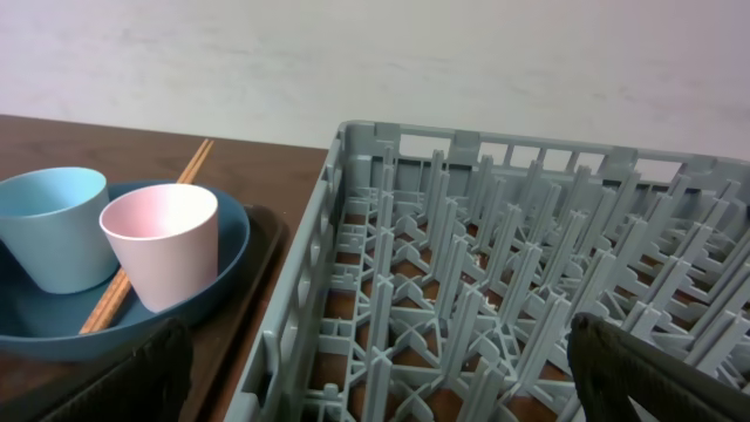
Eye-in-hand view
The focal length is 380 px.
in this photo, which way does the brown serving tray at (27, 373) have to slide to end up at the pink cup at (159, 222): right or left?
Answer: right
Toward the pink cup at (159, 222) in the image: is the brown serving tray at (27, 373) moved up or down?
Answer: up
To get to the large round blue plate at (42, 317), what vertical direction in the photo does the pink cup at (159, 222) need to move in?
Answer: down
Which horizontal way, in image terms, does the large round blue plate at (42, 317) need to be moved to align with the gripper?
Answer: right
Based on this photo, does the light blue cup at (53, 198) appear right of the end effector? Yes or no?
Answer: no
